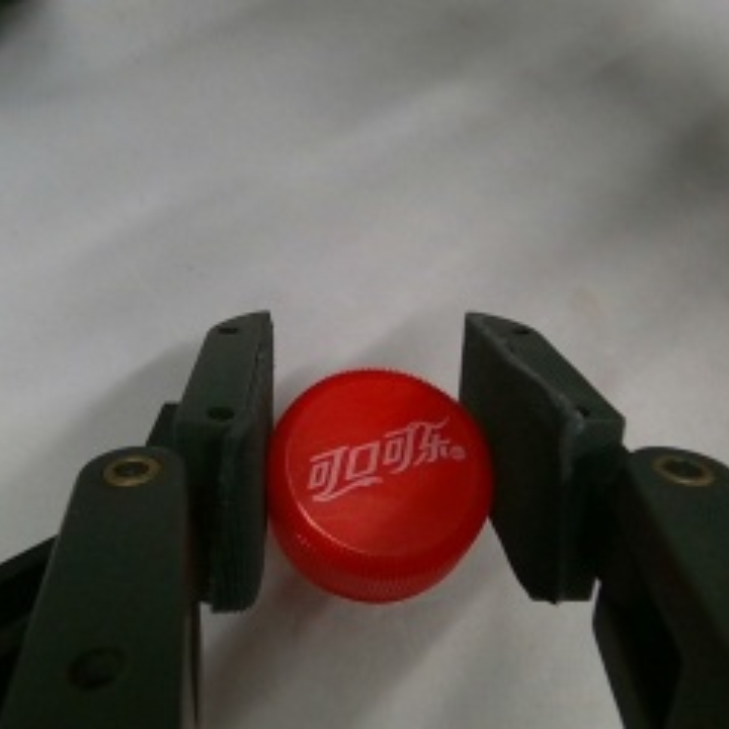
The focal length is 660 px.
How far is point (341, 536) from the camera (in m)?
0.09
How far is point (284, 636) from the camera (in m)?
0.13
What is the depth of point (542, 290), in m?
0.17
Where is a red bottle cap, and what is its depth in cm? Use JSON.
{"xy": [378, 490], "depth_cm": 9.0}
